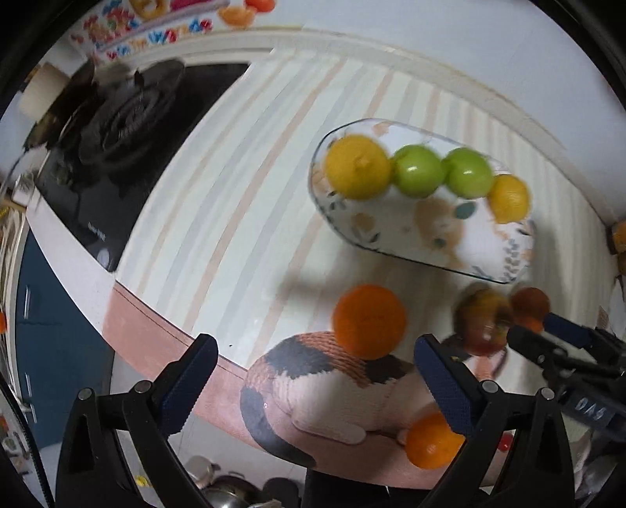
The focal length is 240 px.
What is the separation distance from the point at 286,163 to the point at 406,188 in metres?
0.136

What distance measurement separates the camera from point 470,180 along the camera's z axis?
0.193 metres

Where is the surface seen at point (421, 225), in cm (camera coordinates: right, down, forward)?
(11.0, -4.1, 22.9)

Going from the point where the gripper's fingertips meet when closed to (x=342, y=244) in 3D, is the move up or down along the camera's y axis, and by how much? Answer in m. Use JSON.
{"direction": "up", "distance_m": 0.055}

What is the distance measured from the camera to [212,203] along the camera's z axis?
0.251m

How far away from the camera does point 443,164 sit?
7.87 inches

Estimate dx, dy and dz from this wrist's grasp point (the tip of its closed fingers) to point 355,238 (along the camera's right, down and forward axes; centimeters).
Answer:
(3.6, -5.9, 8.1)

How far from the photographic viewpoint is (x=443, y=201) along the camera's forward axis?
0.765 feet

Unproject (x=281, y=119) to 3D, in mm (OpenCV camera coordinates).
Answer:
(-43, -190, 269)

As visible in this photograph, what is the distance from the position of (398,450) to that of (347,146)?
0.308 metres

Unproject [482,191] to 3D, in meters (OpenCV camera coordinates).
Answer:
(0.174, -0.077, 0.197)

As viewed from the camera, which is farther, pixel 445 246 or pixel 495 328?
pixel 445 246

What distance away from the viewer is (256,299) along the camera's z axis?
0.755ft

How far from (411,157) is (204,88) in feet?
1.164

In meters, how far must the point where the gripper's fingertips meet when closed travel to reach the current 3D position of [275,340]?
0.106

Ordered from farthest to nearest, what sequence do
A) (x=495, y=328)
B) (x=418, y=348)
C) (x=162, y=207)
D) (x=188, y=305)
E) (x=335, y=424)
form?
(x=162, y=207)
(x=188, y=305)
(x=335, y=424)
(x=495, y=328)
(x=418, y=348)

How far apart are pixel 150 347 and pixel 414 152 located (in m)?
0.354

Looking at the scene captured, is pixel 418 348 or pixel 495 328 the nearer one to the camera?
pixel 418 348

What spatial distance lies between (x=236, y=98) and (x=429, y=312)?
384 mm

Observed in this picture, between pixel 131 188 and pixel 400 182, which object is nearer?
pixel 400 182

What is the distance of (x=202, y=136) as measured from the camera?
271mm

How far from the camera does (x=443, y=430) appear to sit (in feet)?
0.518

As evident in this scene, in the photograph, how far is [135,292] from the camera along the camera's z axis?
9.32 inches

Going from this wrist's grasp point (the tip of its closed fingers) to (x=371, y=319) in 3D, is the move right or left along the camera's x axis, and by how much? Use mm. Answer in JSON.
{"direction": "right", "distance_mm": 43}

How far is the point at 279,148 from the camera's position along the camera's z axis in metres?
0.260

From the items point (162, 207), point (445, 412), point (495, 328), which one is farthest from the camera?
point (162, 207)

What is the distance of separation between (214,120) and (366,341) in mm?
338
